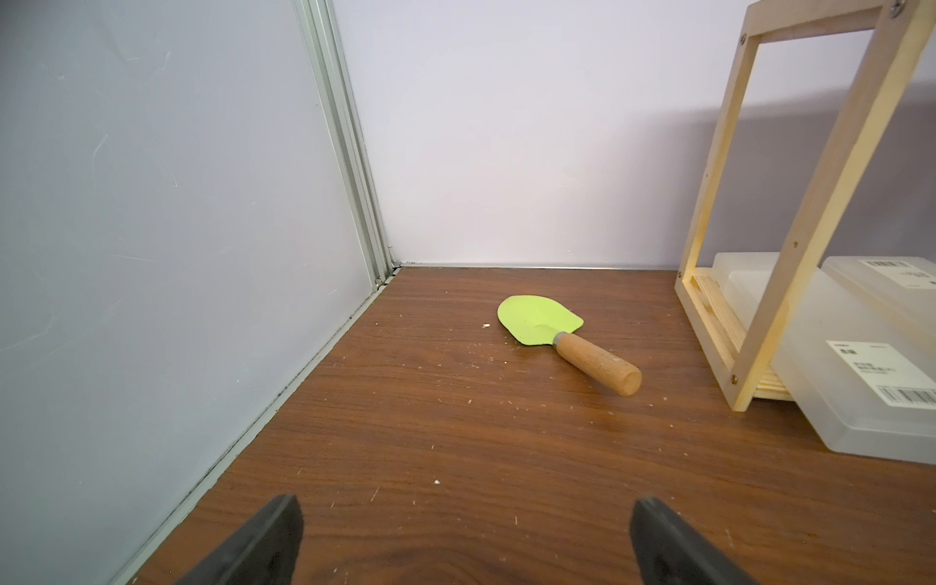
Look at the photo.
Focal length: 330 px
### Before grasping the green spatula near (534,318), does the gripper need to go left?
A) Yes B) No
B) No

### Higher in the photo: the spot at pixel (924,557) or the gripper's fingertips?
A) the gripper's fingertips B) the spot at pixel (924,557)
A) the gripper's fingertips

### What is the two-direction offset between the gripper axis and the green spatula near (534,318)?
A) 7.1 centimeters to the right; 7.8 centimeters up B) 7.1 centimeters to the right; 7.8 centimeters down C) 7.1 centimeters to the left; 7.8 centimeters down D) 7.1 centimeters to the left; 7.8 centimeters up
B) 7.1 centimeters to the right; 7.8 centimeters down

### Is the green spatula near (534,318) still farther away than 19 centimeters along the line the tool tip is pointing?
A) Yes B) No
A) Yes

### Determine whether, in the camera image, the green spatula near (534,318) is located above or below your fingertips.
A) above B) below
A) above

